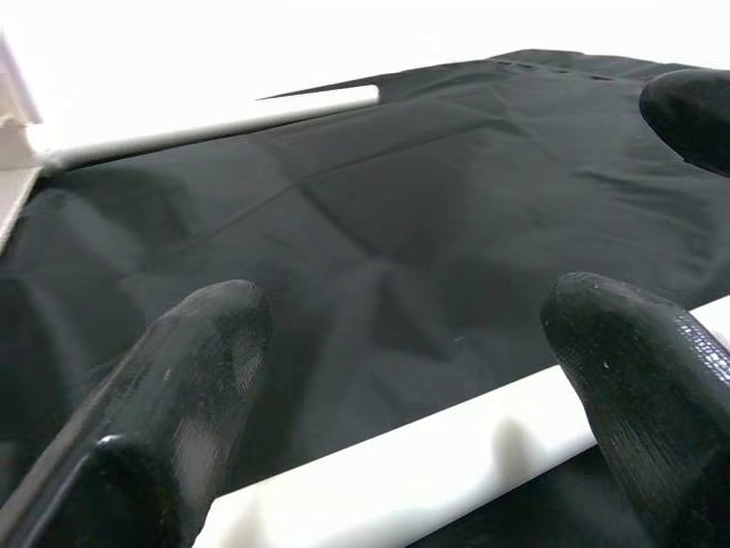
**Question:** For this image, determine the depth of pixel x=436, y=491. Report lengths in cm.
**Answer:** Pixel x=436, y=491 sits about 13.3 cm away.

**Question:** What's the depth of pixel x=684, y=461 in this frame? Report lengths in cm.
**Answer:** 6.1 cm.

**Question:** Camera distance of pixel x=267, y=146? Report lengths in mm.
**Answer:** It's roughly 448 mm from the lens.

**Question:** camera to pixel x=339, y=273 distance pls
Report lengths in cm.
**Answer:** Maybe 25.0 cm.

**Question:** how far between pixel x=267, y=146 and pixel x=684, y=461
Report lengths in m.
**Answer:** Roughly 0.437 m.

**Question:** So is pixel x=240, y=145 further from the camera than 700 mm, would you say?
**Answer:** No.

